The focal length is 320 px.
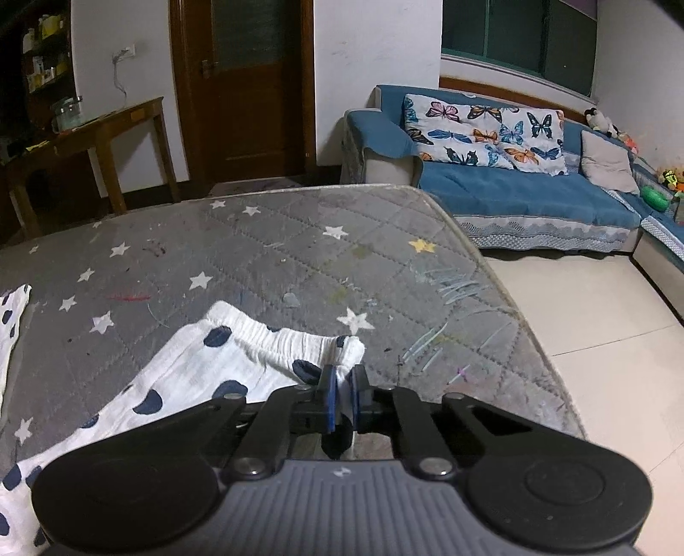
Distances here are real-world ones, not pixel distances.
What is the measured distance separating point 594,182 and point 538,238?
3.387 feet

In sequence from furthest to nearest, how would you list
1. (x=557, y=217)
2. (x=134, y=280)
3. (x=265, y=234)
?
(x=557, y=217) → (x=265, y=234) → (x=134, y=280)

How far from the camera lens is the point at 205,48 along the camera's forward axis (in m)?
1.477

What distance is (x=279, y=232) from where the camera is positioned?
12.02 inches

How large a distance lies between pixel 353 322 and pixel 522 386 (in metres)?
0.124

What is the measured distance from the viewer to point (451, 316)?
0.224 m

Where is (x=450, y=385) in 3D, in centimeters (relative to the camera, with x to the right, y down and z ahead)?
(6.6, 5.4, 18.0)

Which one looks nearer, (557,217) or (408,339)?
(408,339)

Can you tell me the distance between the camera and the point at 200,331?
19.4 cm

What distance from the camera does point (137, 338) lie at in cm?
20.0

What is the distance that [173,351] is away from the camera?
182 mm

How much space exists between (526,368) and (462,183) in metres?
1.261

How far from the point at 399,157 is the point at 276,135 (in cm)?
126.0

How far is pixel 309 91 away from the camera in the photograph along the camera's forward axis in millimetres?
1601

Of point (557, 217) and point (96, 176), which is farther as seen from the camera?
point (96, 176)

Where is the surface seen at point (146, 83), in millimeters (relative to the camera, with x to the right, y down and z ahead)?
(-1249, -1362, 1394)

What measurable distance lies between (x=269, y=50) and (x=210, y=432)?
227.6 cm

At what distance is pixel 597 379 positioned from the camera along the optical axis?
35.66 inches

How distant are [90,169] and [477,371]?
8.671 ft

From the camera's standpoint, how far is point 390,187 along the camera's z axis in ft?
1.290

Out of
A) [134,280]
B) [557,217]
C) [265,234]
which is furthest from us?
[557,217]

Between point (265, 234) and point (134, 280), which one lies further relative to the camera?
point (265, 234)

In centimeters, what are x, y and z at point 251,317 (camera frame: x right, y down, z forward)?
(-6.4, 1.5, 22.0)
